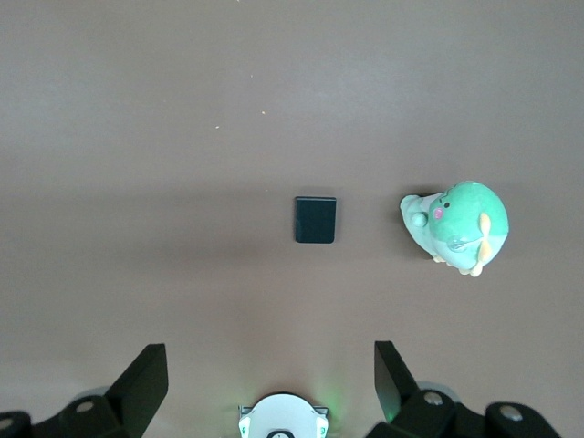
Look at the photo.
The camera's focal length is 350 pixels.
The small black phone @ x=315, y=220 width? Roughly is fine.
~7 cm
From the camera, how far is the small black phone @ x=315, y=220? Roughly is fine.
~63 cm
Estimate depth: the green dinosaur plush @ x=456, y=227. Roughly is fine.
~47 cm
